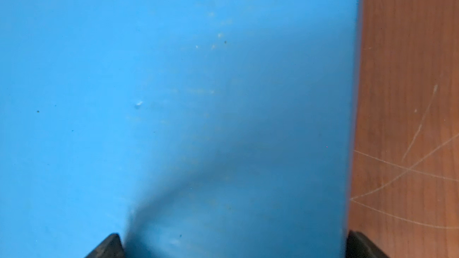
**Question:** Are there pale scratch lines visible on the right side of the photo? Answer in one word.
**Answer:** Yes

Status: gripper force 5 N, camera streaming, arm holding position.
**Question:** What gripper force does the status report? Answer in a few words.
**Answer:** 5 N

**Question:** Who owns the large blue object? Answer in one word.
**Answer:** Unknown

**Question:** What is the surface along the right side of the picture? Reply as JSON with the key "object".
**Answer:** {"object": "brown wooden surface"}

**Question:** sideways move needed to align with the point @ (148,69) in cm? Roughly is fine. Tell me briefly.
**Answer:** Should be 4 centimetres to the left.

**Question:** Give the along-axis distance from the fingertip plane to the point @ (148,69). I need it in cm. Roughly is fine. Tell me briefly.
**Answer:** 3 centimetres forward.

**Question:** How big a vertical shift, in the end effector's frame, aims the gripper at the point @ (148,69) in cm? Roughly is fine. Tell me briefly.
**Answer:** Looks like 6 centimetres up.

